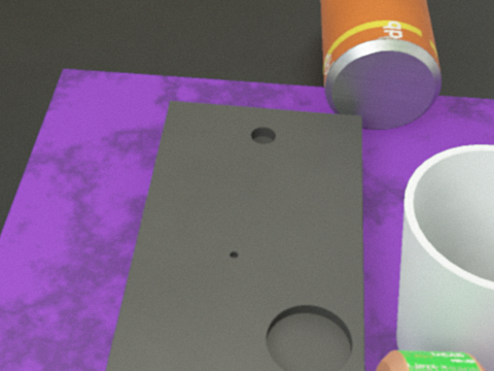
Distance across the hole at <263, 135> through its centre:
0.6 inches
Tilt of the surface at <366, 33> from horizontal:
23°
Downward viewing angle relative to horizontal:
46°
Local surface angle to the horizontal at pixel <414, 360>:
36°
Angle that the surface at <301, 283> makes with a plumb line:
90°
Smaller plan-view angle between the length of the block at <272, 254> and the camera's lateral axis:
85°
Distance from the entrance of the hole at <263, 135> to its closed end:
0.3 inches
